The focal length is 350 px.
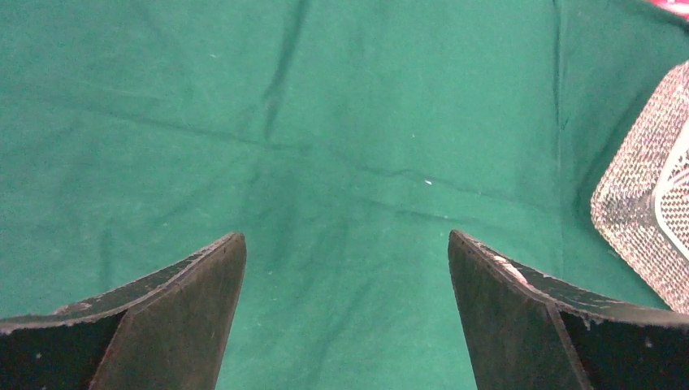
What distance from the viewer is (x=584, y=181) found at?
14.79 inches

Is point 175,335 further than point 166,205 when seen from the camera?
No

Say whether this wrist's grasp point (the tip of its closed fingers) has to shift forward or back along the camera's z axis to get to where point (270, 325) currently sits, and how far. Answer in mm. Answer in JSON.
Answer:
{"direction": "forward", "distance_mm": 132}

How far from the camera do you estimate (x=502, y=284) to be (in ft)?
0.311

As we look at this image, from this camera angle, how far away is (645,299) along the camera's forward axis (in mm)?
371

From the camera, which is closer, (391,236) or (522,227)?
(391,236)

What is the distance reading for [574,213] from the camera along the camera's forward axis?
36.6 centimetres

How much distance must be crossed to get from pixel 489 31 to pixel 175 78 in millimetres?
321

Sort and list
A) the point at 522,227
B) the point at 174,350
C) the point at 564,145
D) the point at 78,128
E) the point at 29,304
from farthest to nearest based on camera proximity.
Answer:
1. the point at 564,145
2. the point at 522,227
3. the point at 78,128
4. the point at 29,304
5. the point at 174,350

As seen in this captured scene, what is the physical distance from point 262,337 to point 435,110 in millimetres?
260

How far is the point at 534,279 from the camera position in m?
0.092

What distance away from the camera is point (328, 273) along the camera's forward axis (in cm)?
29.8

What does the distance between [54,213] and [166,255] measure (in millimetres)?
85

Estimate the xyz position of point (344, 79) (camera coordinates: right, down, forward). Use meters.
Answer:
(-0.006, -0.110, 0.329)

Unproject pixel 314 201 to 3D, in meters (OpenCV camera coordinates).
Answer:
(-0.031, 0.004, 0.305)

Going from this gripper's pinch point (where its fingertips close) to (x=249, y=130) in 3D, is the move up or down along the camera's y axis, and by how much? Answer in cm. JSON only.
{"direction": "up", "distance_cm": 7.5}

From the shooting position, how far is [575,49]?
1.325 ft

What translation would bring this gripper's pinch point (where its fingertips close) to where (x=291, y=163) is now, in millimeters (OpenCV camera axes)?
(-49, -47, 156)

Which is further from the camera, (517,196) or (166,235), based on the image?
(517,196)

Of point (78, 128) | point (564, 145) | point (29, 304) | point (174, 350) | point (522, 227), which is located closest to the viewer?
point (174, 350)

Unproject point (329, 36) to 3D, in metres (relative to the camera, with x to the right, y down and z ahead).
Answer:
(-0.020, -0.152, 0.333)

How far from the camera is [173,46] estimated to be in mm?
297

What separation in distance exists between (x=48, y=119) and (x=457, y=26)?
38.1 cm

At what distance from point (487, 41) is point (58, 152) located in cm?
41.0

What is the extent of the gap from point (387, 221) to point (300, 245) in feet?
0.264

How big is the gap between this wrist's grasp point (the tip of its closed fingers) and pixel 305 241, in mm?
154

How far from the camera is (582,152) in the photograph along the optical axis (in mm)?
382
